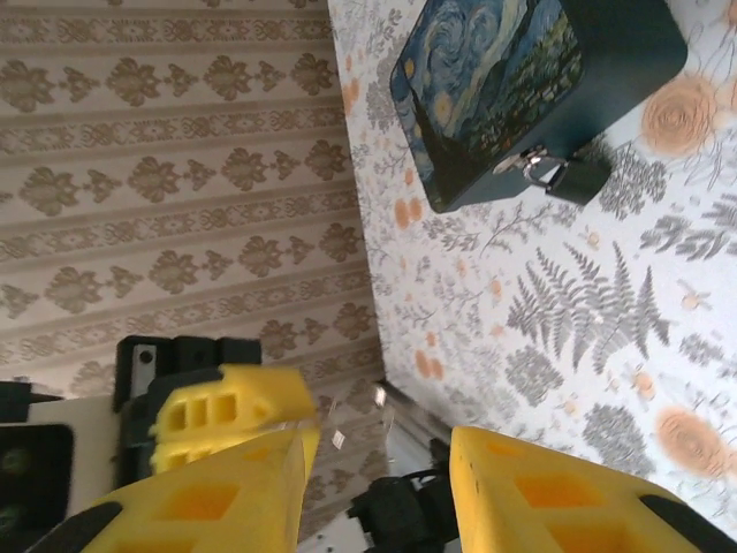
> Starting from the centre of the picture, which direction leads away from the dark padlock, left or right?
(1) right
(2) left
2
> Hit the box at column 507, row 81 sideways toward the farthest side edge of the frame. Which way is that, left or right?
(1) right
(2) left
2
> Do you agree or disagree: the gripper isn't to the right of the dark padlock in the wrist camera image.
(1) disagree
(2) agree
2
